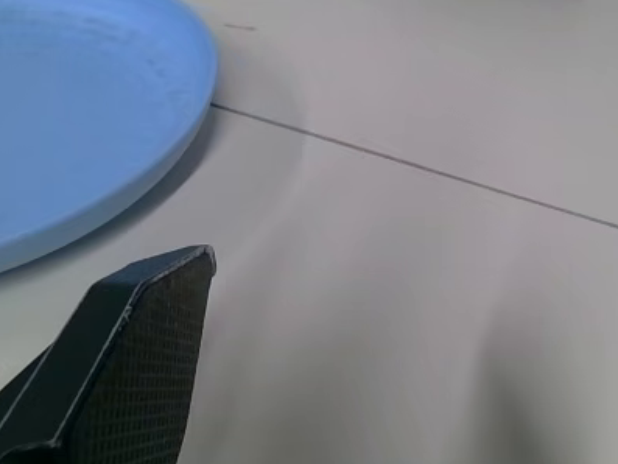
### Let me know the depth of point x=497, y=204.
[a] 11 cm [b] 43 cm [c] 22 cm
[c] 22 cm

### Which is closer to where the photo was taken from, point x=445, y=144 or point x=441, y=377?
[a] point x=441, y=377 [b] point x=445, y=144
[a] point x=441, y=377

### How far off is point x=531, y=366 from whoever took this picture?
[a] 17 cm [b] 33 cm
[a] 17 cm

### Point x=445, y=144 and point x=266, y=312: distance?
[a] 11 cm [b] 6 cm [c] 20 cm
[a] 11 cm

